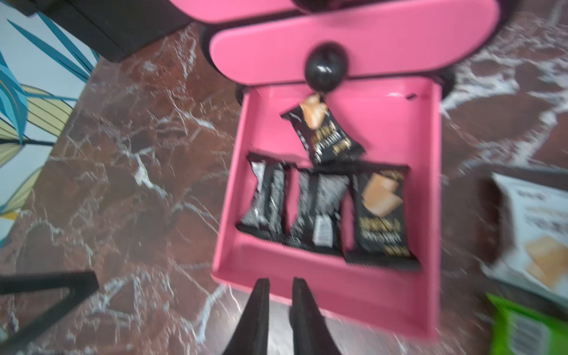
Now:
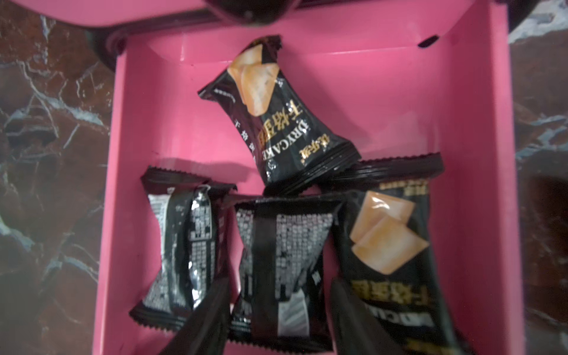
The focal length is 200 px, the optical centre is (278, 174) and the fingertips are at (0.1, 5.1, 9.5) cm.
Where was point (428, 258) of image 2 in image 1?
[402, 210]
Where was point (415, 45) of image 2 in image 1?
[404, 98]
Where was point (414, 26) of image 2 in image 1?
[400, 90]
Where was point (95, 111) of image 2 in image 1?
[211, 121]
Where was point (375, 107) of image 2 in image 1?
[377, 130]
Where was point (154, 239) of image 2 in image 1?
[248, 189]
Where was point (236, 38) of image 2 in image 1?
[304, 89]
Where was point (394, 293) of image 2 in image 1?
[382, 225]
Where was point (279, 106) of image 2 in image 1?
[325, 125]
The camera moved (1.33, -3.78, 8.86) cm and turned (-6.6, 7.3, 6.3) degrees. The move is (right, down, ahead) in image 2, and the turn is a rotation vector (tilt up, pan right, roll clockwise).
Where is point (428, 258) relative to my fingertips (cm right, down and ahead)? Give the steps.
In image 1: (402, 210)
Lens distortion: small
Corrected for the turn = (402, 210) rotated by (6.6, -7.3, -6.3) degrees = (370, 174)
Shift in y = 174 - 258 = -84 px
Pixels from centre = 174 - 174 = 0 px
Depth = (focal length * move down - pixels from centre * move ahead) / shift = (200 * (-3.78) - 0 * 8.86) / (-84) = (-756 - 0) / (-84) = -756 / (-84) = 9.0 cm
Right of the camera ~ 6.8 cm
Down from the camera ~ 3.5 cm
Offset = (right, down, depth) - fingertips = (6.8, 3.5, 9.0) - (0.1, 5.1, 9.5) = (6.7, -1.6, -0.5) cm
If I closed now, would that point be between the fingertips? no
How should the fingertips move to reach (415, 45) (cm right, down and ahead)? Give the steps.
In image 1: (404, 98)
Lens distortion: small
Corrected for the turn = (404, 98) rotated by (6.6, -7.3, -6.3) degrees = (367, 64)
Shift in x = 367 - 415 = -48 px
Pixels from centre = 367 - 278 = 89 px
Depth = (focal length * move right - pixels from centre * move ahead) / shift = (200 * 1.33 - 89 * 8.86) / (-48) = (266 - 788.54) / (-48) = -522.54 / (-48) = 10.9 cm
Right of the camera ~ 7.5 cm
Down from the camera ~ -6.6 cm
Offset = (right, down, depth) - fingertips = (7.5, -6.6, 10.9) - (0.1, 5.1, 9.5) = (7.4, -11.7, 1.4) cm
If I closed now, would that point be between the fingertips? no
